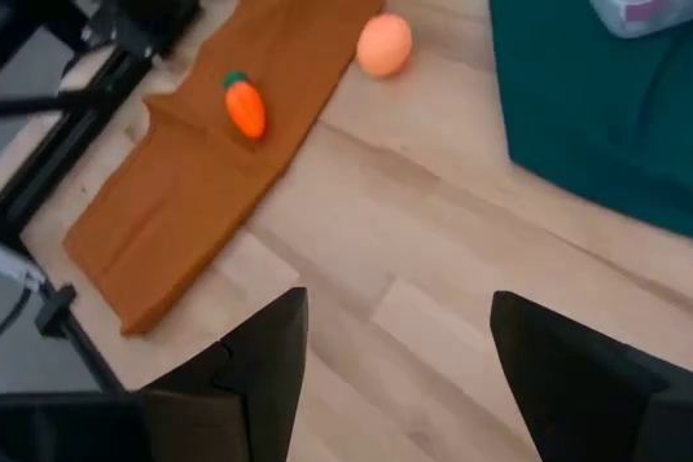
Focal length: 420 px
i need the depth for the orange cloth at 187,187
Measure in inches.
18.8in.
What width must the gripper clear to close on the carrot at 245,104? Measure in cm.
3.9cm.
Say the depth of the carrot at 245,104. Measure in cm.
44.9cm.
